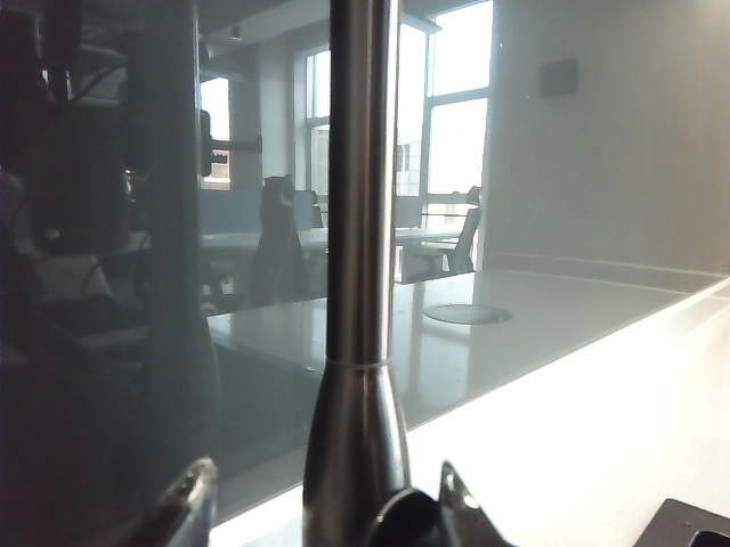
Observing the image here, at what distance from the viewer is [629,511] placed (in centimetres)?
35.2

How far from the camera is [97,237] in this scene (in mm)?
196

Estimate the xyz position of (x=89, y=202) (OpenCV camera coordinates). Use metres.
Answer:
(-0.105, -0.027, 0.193)

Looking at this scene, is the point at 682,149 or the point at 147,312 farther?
the point at 682,149

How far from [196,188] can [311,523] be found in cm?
14.1

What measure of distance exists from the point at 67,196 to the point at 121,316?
49mm

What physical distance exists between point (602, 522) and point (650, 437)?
16.4 centimetres

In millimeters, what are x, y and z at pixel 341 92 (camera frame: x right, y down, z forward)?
(-11, -59, 166)

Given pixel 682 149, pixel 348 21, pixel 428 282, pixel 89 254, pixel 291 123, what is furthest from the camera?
pixel 682 149

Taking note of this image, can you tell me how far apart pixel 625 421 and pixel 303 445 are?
359 millimetres

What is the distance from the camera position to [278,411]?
0.890ft

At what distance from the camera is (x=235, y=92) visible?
231mm

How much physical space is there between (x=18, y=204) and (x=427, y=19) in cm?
25.2

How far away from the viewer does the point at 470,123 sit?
0.375 metres

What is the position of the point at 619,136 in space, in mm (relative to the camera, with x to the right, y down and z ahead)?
(278, -158, 591)

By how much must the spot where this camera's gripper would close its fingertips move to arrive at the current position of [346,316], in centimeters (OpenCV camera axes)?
(0.0, -2.4, 8.0)

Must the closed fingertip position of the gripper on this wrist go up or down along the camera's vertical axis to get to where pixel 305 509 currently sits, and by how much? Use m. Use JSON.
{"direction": "down", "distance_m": 0.045}

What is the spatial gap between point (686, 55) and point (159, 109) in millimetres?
787

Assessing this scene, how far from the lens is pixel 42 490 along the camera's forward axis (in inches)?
7.53

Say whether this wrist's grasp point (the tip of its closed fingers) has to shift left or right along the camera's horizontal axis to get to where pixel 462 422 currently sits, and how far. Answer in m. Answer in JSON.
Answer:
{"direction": "right", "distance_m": 0.073}

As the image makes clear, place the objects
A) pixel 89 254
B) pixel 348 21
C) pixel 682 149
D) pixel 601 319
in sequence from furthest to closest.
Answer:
pixel 682 149
pixel 601 319
pixel 89 254
pixel 348 21

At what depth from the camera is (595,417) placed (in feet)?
1.686

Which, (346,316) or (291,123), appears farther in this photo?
(291,123)

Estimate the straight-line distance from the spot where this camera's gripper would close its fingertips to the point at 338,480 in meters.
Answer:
0.086

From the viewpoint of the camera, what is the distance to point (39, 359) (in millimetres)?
186

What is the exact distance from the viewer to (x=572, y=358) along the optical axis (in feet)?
1.733

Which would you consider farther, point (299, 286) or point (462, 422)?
point (462, 422)
